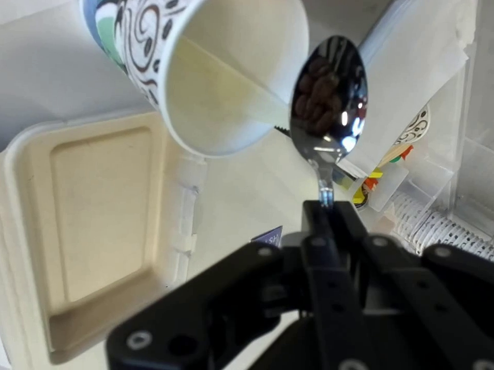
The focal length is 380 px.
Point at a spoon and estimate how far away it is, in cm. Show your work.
Pixel: (330, 95)
Edges: (290, 115), (363, 126)
Span in pixels = sqrt((363 - 290)**2 + (126 - 115)**2) = 74 px
Physical span ~ 3.1 cm
Distance = focal length * physical span / span in pixels = 380 * 3.1 / 74 = 15.9 cm
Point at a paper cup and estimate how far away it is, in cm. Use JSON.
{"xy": [169, 38], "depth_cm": 14.7}
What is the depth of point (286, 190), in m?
0.52
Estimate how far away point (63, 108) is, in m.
0.25
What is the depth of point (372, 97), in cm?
26.1
